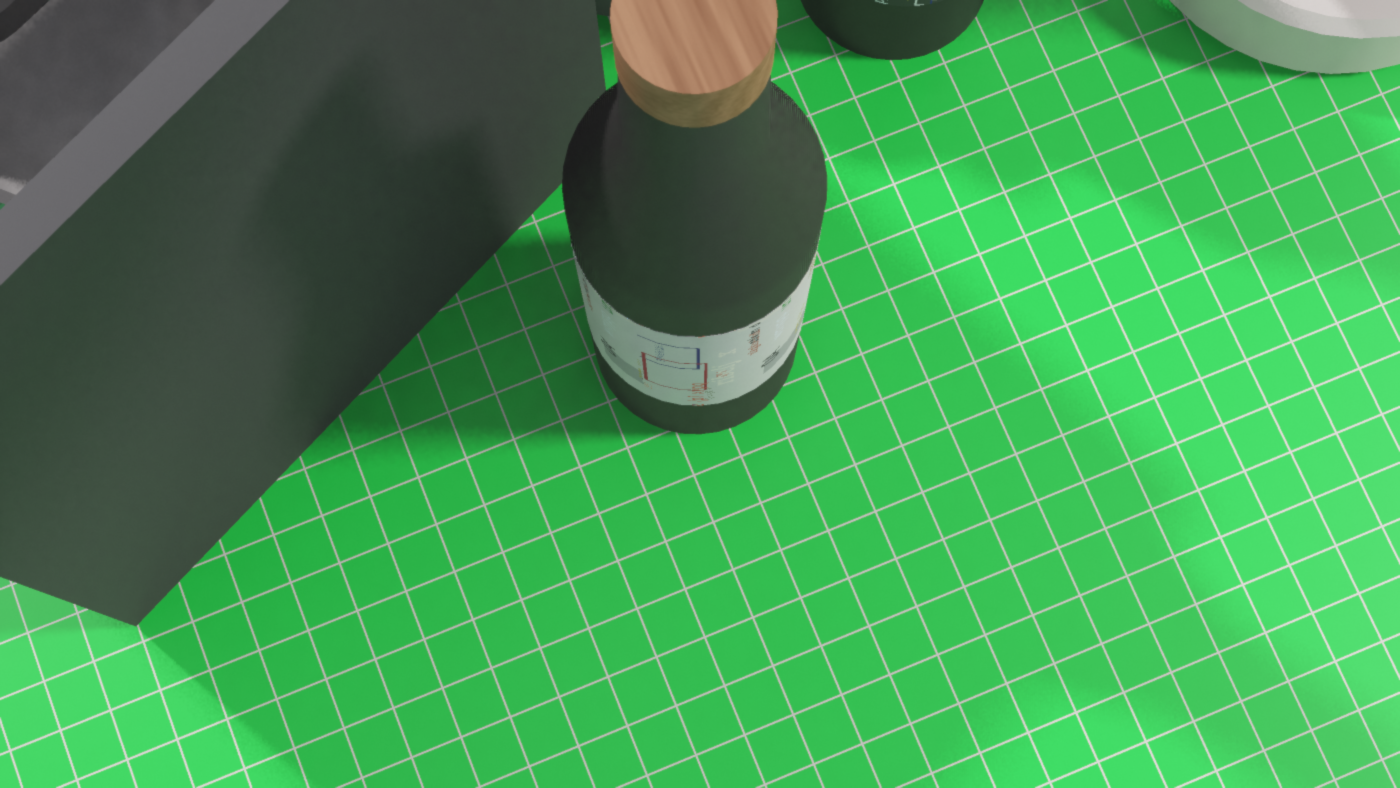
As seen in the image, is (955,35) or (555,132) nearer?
(555,132)

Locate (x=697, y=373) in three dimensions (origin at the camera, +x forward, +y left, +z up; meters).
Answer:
(0.494, 0.001, 0.005)

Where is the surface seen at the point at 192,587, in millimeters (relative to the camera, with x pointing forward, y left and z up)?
(560, 145, -55)

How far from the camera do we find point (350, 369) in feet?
1.803

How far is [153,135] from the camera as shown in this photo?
358 mm

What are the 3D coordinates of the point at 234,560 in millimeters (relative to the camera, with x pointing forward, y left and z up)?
(562, 133, -48)

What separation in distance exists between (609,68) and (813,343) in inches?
4.14

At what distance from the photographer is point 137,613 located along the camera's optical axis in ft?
1.806

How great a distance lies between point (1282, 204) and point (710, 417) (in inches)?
7.32

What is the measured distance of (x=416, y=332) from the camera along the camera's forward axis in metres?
0.575

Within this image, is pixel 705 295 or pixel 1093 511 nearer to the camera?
pixel 705 295

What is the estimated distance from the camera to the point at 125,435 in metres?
0.450

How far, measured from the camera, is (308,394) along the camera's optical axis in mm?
535

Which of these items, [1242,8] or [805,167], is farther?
[1242,8]

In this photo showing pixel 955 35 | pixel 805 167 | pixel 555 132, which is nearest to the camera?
pixel 805 167

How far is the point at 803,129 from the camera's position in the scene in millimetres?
431

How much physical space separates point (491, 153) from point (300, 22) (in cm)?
14.4

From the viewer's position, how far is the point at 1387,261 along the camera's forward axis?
582 millimetres

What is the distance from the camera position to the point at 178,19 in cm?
46.2

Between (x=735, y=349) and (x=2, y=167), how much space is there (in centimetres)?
17.6

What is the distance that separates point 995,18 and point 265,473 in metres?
0.257

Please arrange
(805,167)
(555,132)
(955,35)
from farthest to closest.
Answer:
(955,35), (555,132), (805,167)

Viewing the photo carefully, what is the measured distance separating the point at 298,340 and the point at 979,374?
0.199 m
